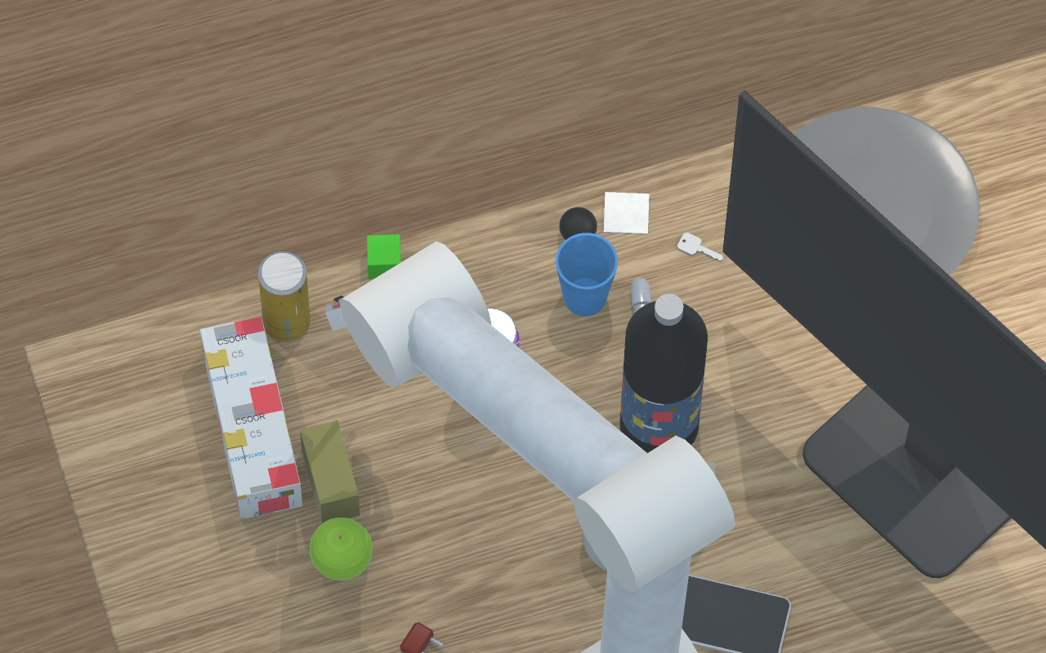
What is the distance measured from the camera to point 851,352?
5289mm

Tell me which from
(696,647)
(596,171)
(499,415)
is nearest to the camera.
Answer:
(499,415)

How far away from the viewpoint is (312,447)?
5.335 m

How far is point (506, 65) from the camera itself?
6333 mm

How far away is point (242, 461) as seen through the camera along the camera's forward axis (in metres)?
5.320

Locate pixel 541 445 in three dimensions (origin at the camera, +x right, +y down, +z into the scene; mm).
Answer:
(18, 116, 4770)

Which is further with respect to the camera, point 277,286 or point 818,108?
point 818,108

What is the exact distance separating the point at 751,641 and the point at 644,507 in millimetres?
686

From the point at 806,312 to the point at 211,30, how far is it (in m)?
1.313

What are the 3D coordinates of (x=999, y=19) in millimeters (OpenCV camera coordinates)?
(622, -400, 6367)

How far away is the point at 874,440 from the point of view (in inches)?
212.48

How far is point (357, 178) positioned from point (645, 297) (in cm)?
89.5

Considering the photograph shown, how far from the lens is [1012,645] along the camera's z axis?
530.9 centimetres

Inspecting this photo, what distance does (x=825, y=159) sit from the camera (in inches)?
218.26

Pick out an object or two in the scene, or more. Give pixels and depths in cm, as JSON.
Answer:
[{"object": "ball", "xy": [577, 222], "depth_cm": 546.9}, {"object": "cup", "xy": [586, 272], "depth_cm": 547.1}]

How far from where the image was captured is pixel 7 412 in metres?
6.125

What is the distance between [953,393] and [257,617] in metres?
0.801
